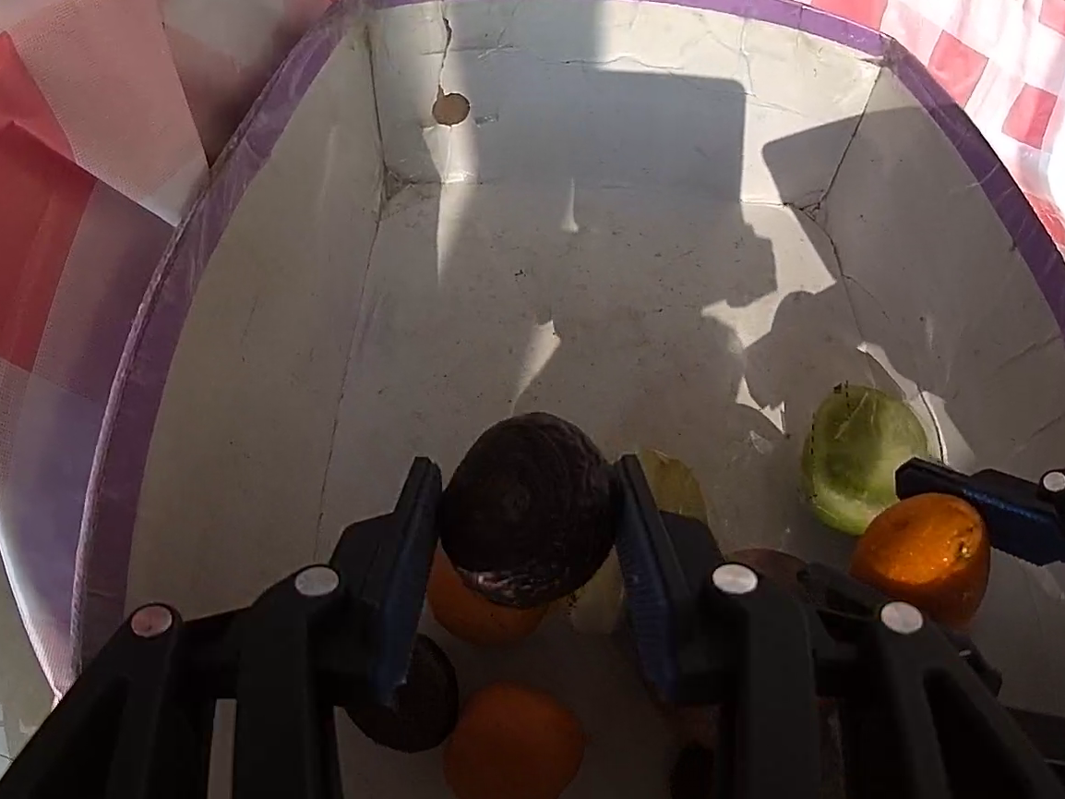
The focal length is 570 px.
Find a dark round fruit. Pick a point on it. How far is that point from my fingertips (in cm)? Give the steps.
Where the fingertips would meet: at (526, 483), depth ≈ 13.1 cm
Dark round fruit: at (528, 500), depth ≈ 10.4 cm
Forward = object depth − fingertip depth = 10.4 − 13.1 = -2.7 cm
Right of the fingertips ≈ 0.0 cm
Down from the fingertips ≈ -0.4 cm
Total distance = √(forward² + right² + down²) = √((-2.7)² + 0.0² + (-0.4)²) = 2.7 cm
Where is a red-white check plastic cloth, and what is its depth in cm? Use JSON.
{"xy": [97, 87], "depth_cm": 9.2}
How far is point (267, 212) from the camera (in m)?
0.156
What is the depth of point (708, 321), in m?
0.246
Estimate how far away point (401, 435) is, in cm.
21.6
